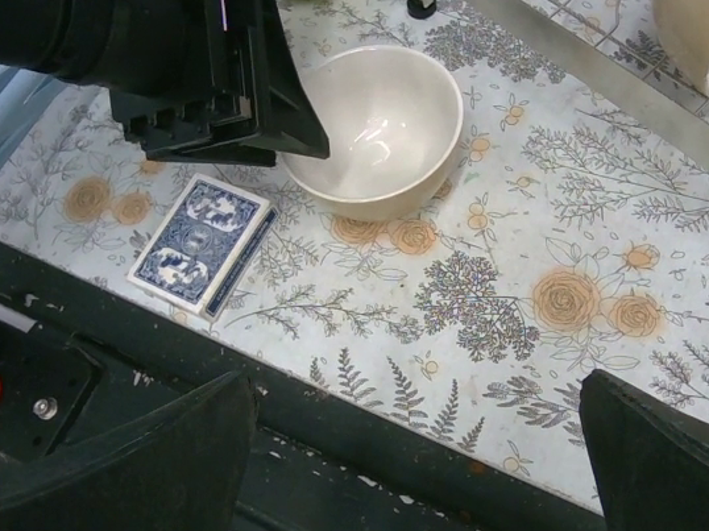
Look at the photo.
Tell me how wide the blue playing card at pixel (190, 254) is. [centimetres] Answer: 8.7
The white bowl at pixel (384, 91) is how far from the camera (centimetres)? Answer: 37.9
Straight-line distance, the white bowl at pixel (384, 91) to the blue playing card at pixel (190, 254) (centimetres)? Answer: 16.8
